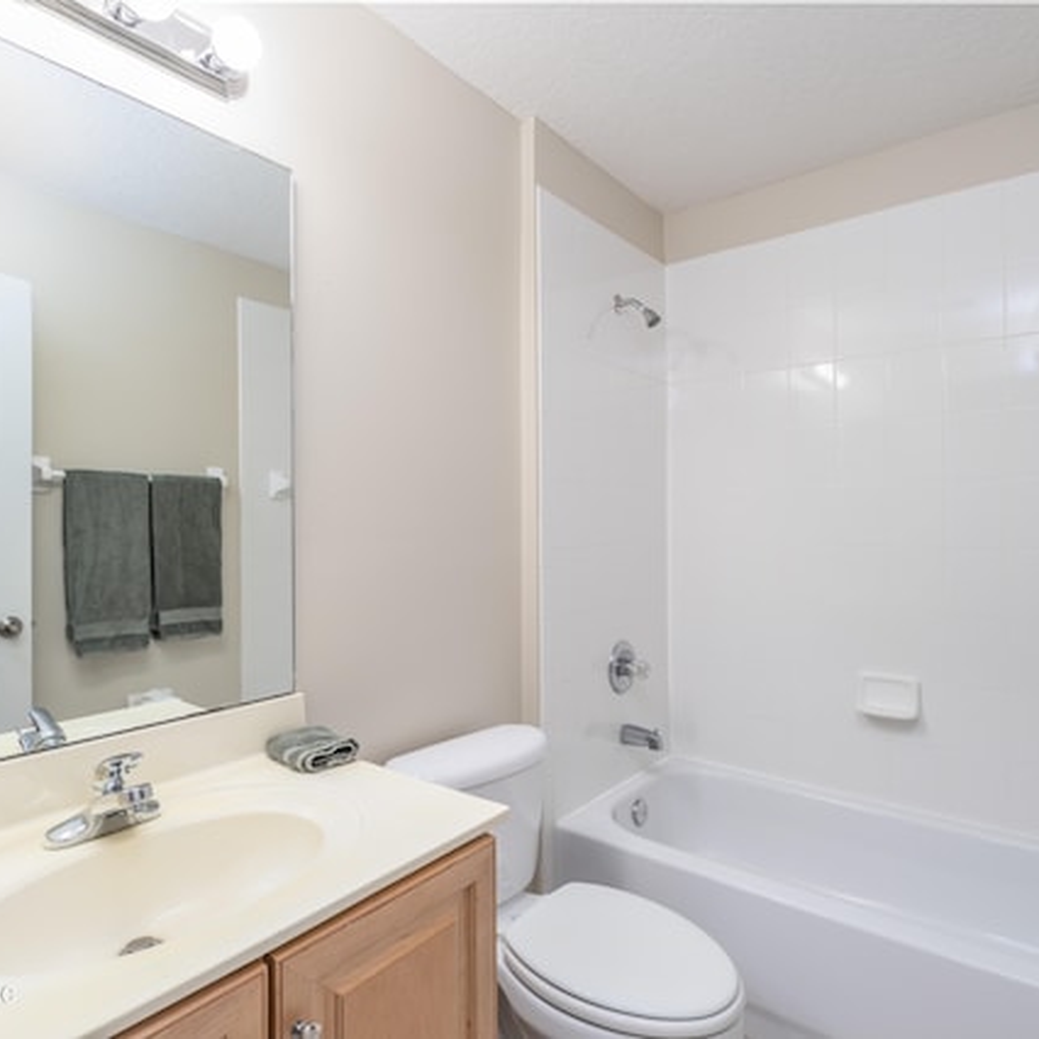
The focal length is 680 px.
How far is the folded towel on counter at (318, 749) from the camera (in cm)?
123.0
